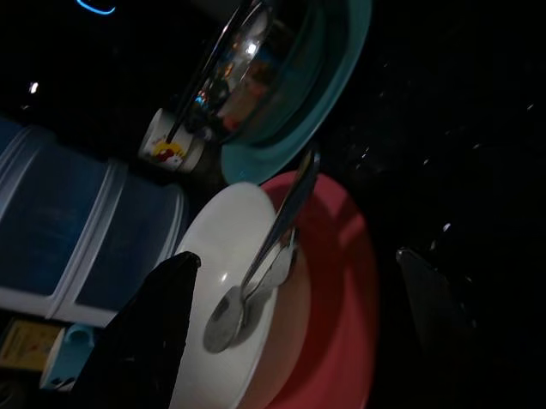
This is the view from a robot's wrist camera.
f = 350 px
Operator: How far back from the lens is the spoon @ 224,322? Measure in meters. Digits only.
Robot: 0.234
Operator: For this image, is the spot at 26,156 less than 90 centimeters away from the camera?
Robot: yes
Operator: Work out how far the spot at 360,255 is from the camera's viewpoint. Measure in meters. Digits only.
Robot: 0.180
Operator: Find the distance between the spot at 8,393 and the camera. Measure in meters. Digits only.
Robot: 0.520
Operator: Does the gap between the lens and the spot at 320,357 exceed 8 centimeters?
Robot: yes
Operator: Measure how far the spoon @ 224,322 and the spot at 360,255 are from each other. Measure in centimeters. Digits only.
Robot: 10.9
